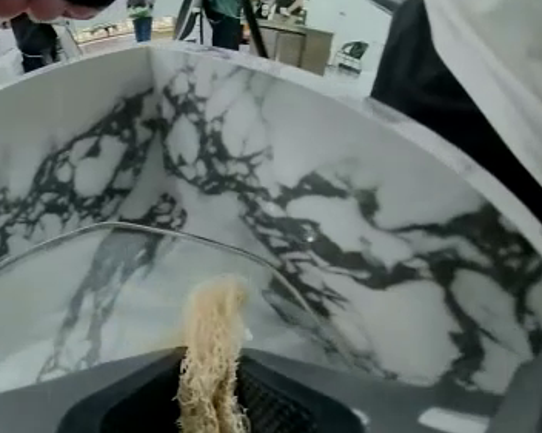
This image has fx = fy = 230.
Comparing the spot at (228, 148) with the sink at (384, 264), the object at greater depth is the spot at (228, 148).
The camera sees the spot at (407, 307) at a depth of 10.0 centimeters.
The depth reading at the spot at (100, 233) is 20.3 centimeters.
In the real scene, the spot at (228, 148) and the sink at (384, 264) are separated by 10.9 centimeters, point to point.
